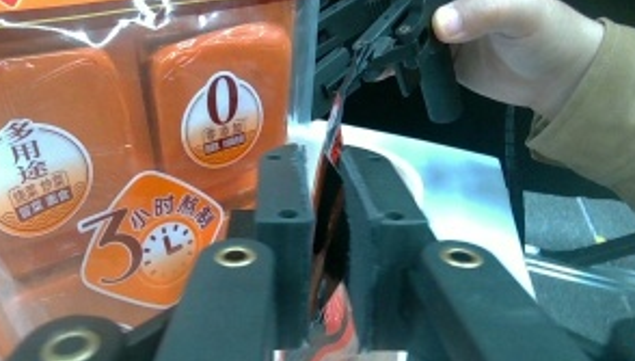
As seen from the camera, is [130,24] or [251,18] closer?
[130,24]

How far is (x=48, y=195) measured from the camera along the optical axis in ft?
0.47

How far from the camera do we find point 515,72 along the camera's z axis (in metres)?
0.31

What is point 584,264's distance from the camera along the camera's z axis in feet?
4.25

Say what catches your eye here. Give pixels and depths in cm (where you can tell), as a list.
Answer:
- orange packet [80,143]: 14.5 cm
- red packet [329,180]

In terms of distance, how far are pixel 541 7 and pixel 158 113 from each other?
0.716ft

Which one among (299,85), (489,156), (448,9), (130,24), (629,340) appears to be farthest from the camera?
(489,156)

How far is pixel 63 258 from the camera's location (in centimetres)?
15.3

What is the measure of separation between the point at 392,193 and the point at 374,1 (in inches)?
8.79

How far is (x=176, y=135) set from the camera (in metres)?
0.17

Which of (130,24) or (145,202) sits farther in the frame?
(145,202)

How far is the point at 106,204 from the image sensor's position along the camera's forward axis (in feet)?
0.52

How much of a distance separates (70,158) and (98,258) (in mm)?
39

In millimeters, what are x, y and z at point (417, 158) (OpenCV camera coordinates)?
(84, -18, 405)

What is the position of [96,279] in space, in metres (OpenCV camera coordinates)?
(-0.081, 0.036, 0.164)

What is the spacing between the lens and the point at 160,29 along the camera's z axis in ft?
0.50

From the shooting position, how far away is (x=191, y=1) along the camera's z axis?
0.515 feet

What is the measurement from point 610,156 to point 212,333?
33.3 centimetres
